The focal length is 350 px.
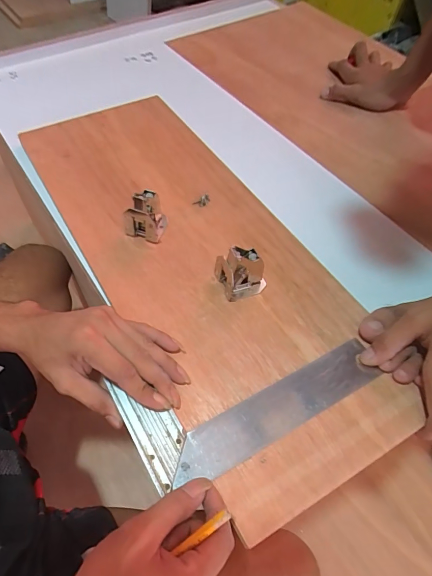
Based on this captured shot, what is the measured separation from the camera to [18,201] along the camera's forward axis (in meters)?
0.968

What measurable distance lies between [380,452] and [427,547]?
487 mm

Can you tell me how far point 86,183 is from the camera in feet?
1.603

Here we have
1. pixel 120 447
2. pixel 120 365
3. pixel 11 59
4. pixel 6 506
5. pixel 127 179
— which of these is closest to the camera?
pixel 120 365

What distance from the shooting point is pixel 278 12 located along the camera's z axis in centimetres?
92.6

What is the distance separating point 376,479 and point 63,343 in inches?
25.88

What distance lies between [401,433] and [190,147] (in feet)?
1.553

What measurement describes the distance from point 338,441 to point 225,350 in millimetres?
133

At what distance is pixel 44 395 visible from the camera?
0.673m

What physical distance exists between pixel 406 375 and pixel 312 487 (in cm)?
14.4

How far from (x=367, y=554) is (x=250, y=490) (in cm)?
49.5

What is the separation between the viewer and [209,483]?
268 millimetres

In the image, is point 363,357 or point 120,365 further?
point 363,357

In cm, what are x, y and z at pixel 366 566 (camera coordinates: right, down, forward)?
(25.9, 49.0, 57.0)

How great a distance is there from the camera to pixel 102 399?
0.294 metres

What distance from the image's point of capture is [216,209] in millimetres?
480

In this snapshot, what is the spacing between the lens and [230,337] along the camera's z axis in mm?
364

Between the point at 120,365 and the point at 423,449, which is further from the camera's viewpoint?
the point at 423,449

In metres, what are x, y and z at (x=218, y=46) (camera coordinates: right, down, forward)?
(-0.003, -0.497, 0.817)

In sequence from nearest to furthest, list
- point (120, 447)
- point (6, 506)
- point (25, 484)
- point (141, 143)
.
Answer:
point (6, 506) → point (25, 484) → point (141, 143) → point (120, 447)

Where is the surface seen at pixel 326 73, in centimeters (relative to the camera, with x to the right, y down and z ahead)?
(20.9, -41.0, 77.4)

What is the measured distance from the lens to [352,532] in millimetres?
603

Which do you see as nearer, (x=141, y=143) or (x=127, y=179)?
(x=127, y=179)
